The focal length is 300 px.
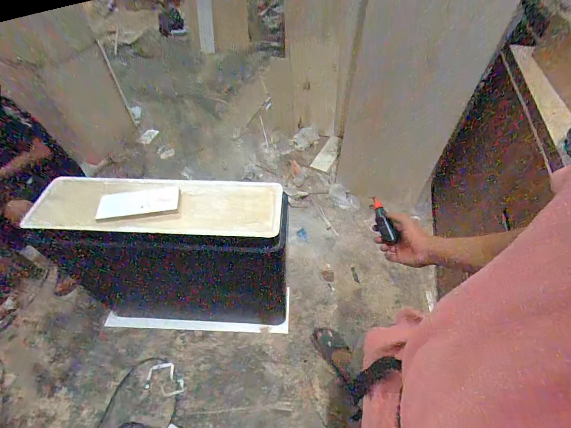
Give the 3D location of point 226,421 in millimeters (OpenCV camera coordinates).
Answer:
(-222, 778, 1116)

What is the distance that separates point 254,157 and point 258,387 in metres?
1.52

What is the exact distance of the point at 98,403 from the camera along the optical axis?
3.854ft

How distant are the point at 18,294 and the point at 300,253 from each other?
1.33 metres

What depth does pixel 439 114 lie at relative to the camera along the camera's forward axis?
3.686 feet

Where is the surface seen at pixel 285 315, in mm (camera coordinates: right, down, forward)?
(-1, 470, 1373)

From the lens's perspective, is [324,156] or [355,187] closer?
[355,187]

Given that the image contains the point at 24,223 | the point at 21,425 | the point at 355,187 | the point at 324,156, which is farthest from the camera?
the point at 324,156

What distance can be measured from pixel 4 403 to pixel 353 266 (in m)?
1.58

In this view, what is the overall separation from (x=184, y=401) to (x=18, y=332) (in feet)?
2.71

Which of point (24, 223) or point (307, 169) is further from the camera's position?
point (307, 169)

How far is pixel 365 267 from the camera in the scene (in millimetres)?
1555

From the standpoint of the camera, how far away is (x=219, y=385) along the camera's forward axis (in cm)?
120.9

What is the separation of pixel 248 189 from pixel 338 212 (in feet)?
3.11

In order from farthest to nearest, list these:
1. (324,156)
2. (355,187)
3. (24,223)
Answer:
(324,156) > (355,187) > (24,223)

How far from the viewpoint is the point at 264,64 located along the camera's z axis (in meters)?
1.43

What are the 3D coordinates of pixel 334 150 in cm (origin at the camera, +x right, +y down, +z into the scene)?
(33.1, -42.9, 200.7)

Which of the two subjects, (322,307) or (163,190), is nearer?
(163,190)

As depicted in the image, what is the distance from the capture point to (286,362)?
125.8cm

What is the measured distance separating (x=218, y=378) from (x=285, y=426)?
0.32 meters

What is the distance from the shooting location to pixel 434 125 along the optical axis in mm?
1190

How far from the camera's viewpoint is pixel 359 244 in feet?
5.41

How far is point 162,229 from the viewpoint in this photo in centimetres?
84.1
